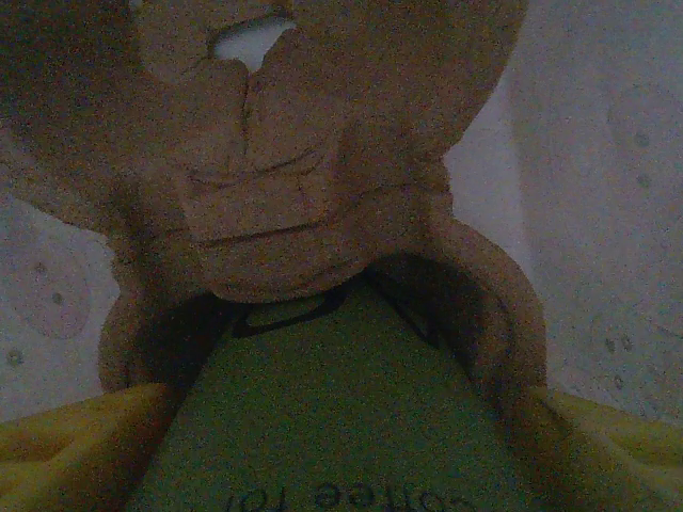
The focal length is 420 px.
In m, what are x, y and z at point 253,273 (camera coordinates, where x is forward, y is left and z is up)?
(0.085, 0.017, -0.004)

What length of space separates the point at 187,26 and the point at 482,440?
0.106 metres

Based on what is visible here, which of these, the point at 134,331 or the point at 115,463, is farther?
the point at 134,331

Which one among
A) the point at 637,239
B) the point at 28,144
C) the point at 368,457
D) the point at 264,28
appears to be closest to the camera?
the point at 368,457

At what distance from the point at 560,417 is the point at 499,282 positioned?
28mm

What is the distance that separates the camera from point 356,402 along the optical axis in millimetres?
65

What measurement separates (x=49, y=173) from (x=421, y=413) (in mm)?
81

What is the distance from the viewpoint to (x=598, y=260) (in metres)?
0.127

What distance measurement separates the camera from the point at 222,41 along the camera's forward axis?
0.102 meters

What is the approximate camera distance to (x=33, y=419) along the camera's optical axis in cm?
6.9

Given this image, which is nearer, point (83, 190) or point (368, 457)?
point (368, 457)

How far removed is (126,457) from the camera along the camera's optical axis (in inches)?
2.54

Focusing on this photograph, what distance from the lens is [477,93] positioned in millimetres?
68

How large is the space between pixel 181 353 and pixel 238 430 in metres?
0.050

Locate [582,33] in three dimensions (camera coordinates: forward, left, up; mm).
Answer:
(102, -60, 55)

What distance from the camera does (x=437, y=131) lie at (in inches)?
2.84

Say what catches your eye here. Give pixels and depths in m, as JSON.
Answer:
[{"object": "green paper coffee cup", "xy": [321, 417], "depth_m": 0.063}]

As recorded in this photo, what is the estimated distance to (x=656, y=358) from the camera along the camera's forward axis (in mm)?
142
